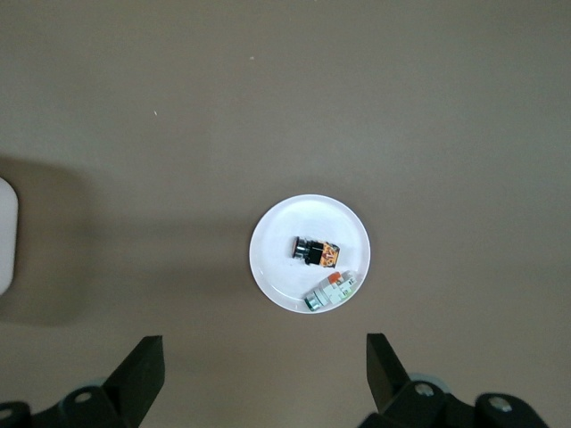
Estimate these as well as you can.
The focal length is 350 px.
How far is pixel (398,133) from me, looking through this camera? Estimated at 52.9 cm.
How far is pixel (74,314) from me, looking through this camera? Estimated at 54.7 cm.
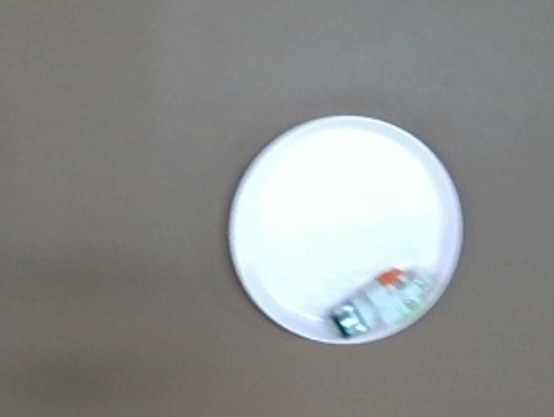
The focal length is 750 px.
How far is pixel (24,188) from me, looking through this camera? Estimated at 60.4 cm.
How far is pixel (269,315) from me, looking through this camera? Estimated at 62.7 cm.
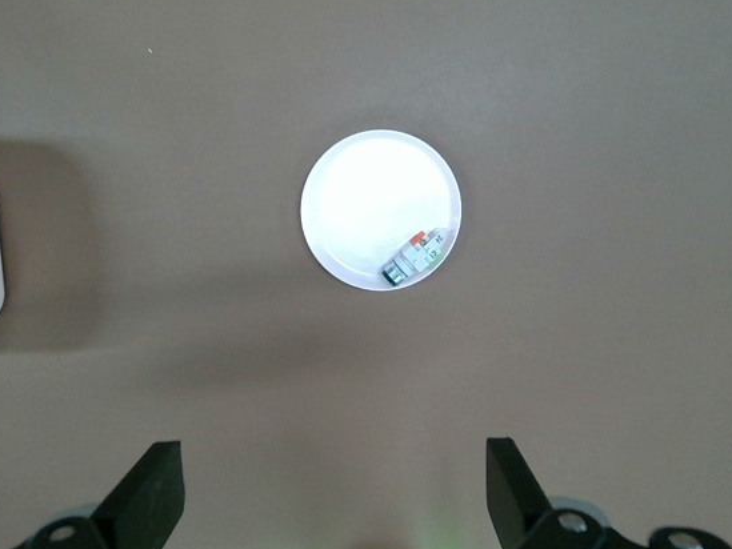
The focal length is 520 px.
How far is pixel (94,357) from me, looking through this camera? Estimated at 64.3 cm.
How far is pixel (556,113) from me, looking through this camera? Estimated at 58.6 cm.
